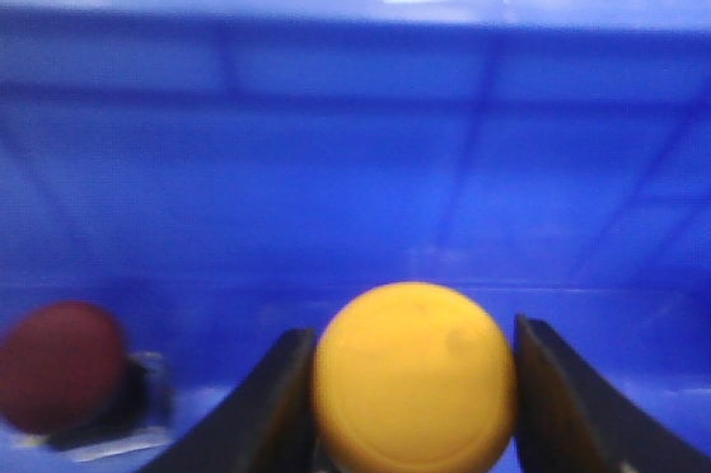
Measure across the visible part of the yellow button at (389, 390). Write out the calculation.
Actual span ~ 2.9 cm
Edge pixels: (313, 390), (515, 390)
Span in pixels = 515 - 313 = 202 px
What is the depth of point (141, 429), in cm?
22.0
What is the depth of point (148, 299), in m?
0.259
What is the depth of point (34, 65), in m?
0.157
